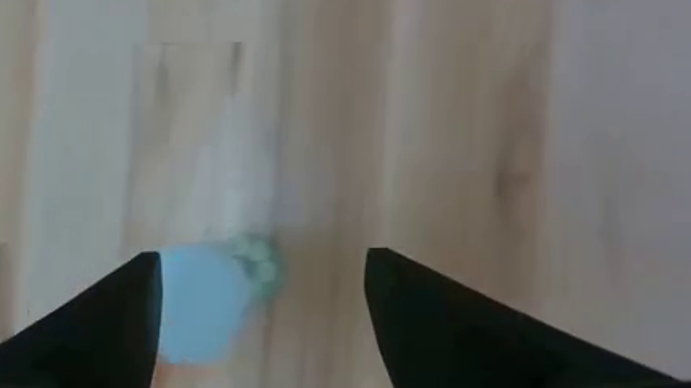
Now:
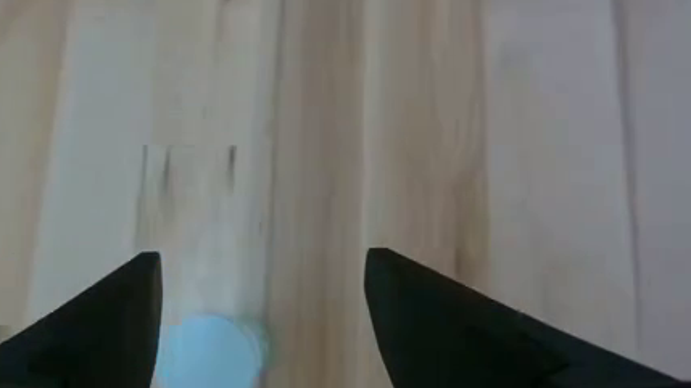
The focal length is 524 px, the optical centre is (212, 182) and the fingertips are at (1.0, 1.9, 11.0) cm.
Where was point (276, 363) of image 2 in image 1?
[283, 288]
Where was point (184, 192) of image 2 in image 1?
[182, 95]
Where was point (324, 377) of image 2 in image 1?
[337, 303]
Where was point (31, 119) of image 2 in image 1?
[14, 15]
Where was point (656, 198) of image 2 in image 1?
out of view
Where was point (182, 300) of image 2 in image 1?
[182, 223]
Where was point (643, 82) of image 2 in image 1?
out of view
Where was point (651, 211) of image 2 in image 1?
out of view
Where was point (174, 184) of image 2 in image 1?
[172, 84]
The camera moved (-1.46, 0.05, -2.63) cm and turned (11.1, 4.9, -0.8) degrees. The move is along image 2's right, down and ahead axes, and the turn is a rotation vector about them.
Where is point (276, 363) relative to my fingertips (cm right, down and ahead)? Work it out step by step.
In image 1: (283, 288)
Lens distortion: small
Without the rotation = (283, 288) rotated by (-11.1, -4.9, 0.8) degrees = (238, 399)
Parallax in x = 238 - 276 = -38 px
Pixels from centre = 238 - 212 = 26 px
Depth = (focal length * move right - pixels from centre * move ahead) / parallax = (524 * (-1.46) - 26 * (-2.63)) / (-38) = (-765.04 - (-68.38)) / (-38) = -696.66 / (-38) = 18.3 cm
Right of the camera = (x - centre x) * depth / focal length = (276 - 212) * 18.3 / 524 = 2.2 cm
Down from the camera = (y - centre y) * depth / focal length = (363 - 182) * 18.3 / 524 = 6.3 cm
Offset = (right, down, depth) - fingertips = (2.2, 6.3, 18.3) - (1.0, 1.9, 11.0) = (1.2, 4.4, 7.3) cm
Between the fingers? no
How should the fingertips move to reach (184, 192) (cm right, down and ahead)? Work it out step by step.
In image 1: (182, 95)
Lens distortion: small
Without the rotation = (182, 95) rotated by (-11.1, -4.9, 0.8) degrees = (138, 196)
Parallax in x = 138 - 184 = -46 px
Pixels from centre = 138 - 212 = -74 px
Depth = (focal length * move right - pixels from centre * move ahead) / parallax = (524 * (-1.46) - (-74) * (-2.63)) / (-46) = (-765.04 - 194.62) / (-46) = -959.66 / (-46) = 20.9 cm
Right of the camera = (x - centre x) * depth / focal length = (184 - 212) * 20.9 / 524 = -1.1 cm
Down from the camera = (y - centre y) * depth / focal length = (192 - 182) * 20.9 / 524 = 0.4 cm
Offset = (right, down, depth) - fingertips = (-1.1, 0.4, 20.9) - (1.0, 1.9, 11.0) = (-2.1, -1.5, 9.9) cm
Between the fingers? no
